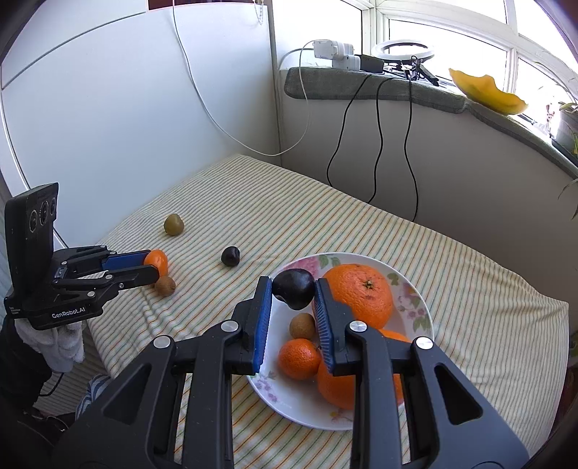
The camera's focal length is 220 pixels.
**Question:** What is the distance between the camera and the surface at (233,190)?
**Answer:** Roughly 39.8 centimeters.

**Question:** I need to know: is the surface at (293,167) nearer the camera than the surface at (430,217) is?
**Answer:** No.

**Question:** What's the distance from my viewpoint to the surface at (409,212)?
**Answer:** Roughly 47.0 centimeters.

**Question:** How far is the surface at (152,322) from where the picture was taken?
**Answer:** Roughly 20.9 centimeters.

**Question:** Kindly provide the distance between the surface at (233,190) and the surface at (340,230).
**Answer:** Roughly 21.2 centimeters.

**Question:** Roughly how far is the surface at (293,167) from the surface at (288,383) in the actual scene?
**Answer:** Roughly 55.5 centimeters.

**Question:** How far away does the surface at (340,230) sit from the point where this was shot?
**Answer:** Roughly 30.7 centimeters.

